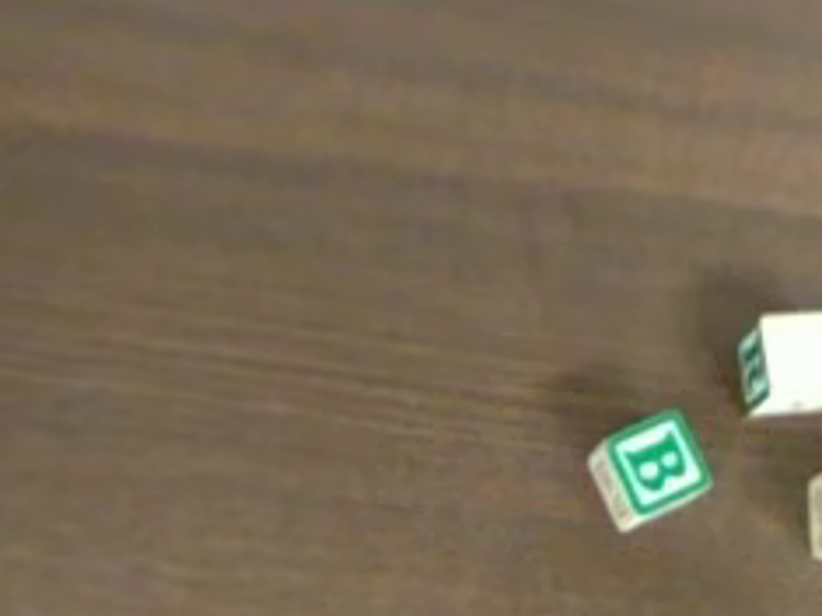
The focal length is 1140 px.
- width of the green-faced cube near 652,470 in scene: 36 mm.
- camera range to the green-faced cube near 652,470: 387 mm.
